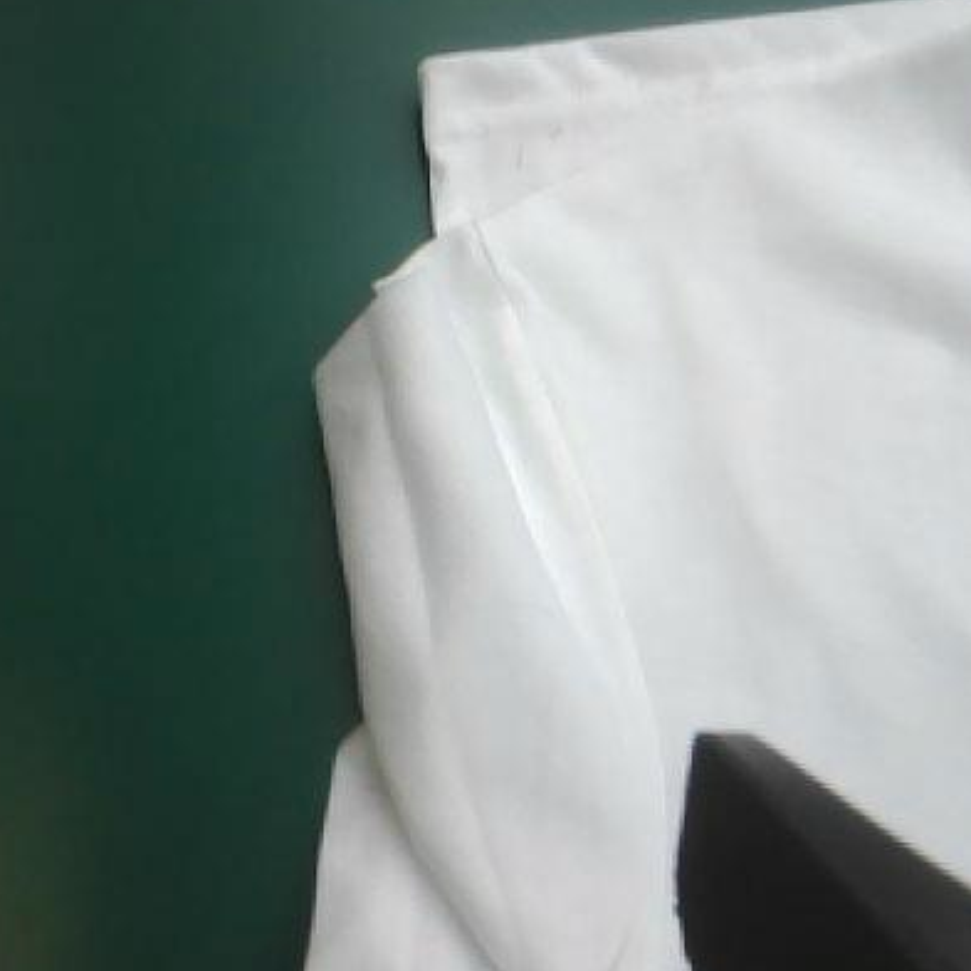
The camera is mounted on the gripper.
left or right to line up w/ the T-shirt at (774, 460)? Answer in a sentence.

To line up with the T-shirt at (774, 460), the gripper must shift right.

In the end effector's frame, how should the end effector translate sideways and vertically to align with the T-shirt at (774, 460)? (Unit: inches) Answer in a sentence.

To center the T-shirt at (774, 460) on the tool axis, the gripper moves 4.6 in right and 1.3 in down.

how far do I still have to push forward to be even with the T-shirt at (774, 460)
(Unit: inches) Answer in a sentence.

In the pointing direction, the distance still to close between the jaws and the T-shirt at (774, 460) is 7.9 in.

